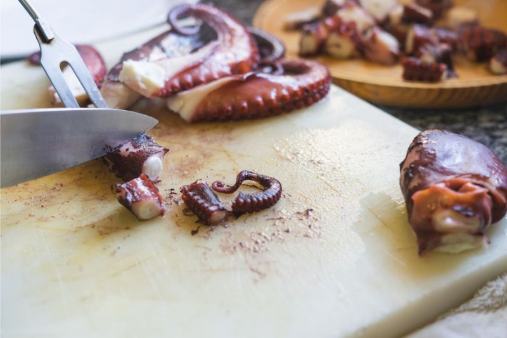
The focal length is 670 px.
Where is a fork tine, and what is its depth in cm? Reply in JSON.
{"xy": [87, 81], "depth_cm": 53.3}
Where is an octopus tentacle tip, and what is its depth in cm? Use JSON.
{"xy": [254, 197], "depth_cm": 46.8}
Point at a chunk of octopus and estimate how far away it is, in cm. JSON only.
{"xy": [255, 93], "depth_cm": 57.5}
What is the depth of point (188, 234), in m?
0.461
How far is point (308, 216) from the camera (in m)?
0.472
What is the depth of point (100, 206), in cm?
48.8
